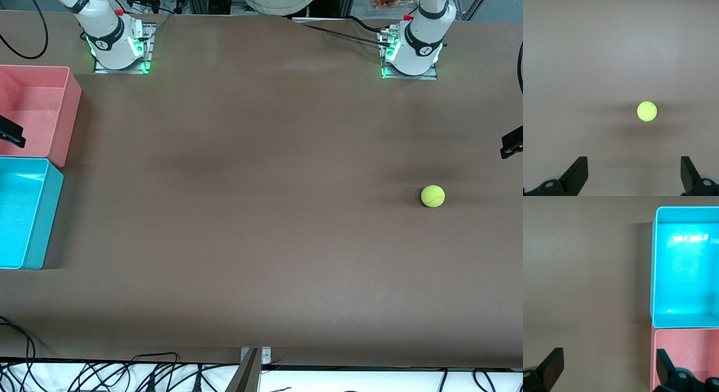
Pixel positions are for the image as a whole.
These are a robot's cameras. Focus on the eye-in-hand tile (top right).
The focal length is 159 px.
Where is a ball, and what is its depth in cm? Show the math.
Pixel: (647, 111)
Edge pixels: (637, 111), (657, 111)
Apparent span = 657 − 637 = 20 px
True span ≈ 6.4 cm
Distance = focal length × true span / apparent span = 159 × 6.4 / 20 = 50.9 cm
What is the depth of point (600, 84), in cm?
53.3
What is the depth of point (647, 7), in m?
0.48
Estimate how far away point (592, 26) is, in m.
0.50
